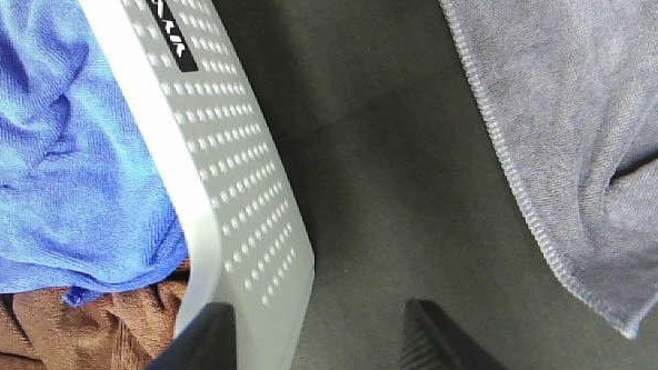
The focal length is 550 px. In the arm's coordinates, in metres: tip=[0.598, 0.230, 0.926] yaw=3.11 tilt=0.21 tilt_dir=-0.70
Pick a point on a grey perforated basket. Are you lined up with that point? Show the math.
Grey perforated basket: pixel (153, 19)
Going straight down, the gripper lands at: (367, 177)
Offset right in the picture: about -0.066 m
Offset up in the picture: about 0.073 m
Picture right, in the arm's axes = (cos(yaw), sin(yaw)) = (cos(3.11), sin(3.11)) = (-1.000, 0.032)
Picture up, in the arm's axes = (-sin(yaw), cos(yaw)) = (-0.032, -1.000)
Move = offset right * picture right + offset up * picture up = -0.066 * (-1.000, 0.032) + 0.073 * (-0.032, -1.000) = (0.064, -0.075) m
Goal = tip + move = (0.598, 0.230) + (0.064, -0.075) = (0.662, 0.155) m
Distance to move = sqrt(0.064^2 + (-0.075)^2) = 0.099 m
Lined up (within 0.02 m)? 0.099 >= 0.02, so no
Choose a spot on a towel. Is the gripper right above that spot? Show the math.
Towel: pixel (564, 38)
Going straight down, the gripper lands at: (367, 177)
Offset right in the picture: about 0.096 m
Offset up in the picture: about 0.076 m
Picture right, in the arm's axes = (cos(yaw), sin(yaw)) = (cos(3.11), sin(3.11)) = (-1.000, 0.032)
Picture up, in the arm's axes = (-sin(yaw), cos(yaw)) = (-0.032, -1.000)
Move = offset right * picture right + offset up * picture up = 0.096 * (-1.000, 0.032) + 0.076 * (-0.032, -1.000) = (-0.098, -0.073) m
Goal = tip + move = (0.598, 0.230) + (-0.098, -0.073) = (0.500, 0.157) m
Distance to move = sqrt((-0.098)^2 + (-0.073)^2) = 0.122 m
Lined up (within 0.02 m)? 0.122 >= 0.02, so no
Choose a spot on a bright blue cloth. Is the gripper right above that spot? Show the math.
Bright blue cloth: pixel (67, 206)
Going straight down, the gripper lands at: (367, 177)
Offset right in the picture: about -0.142 m
Offset up in the picture: about -0.010 m
Picture right, in the arm's axes = (cos(yaw), sin(yaw)) = (cos(3.11), sin(3.11)) = (-1.000, 0.032)
Picture up, in the arm's axes = (-sin(yaw), cos(yaw)) = (-0.032, -1.000)
Move = offset right * picture right + offset up * picture up = -0.142 * (-1.000, 0.032) + (-0.010) * (-0.032, -1.000) = (0.142, 0.005) m
Goal = tip + move = (0.598, 0.230) + (0.142, 0.005) = (0.740, 0.235) m
Distance to move = sqrt(0.142^2 + 0.005^2) = 0.142 m
Lined up (within 0.02 m)? 0.142 >= 0.02, so no
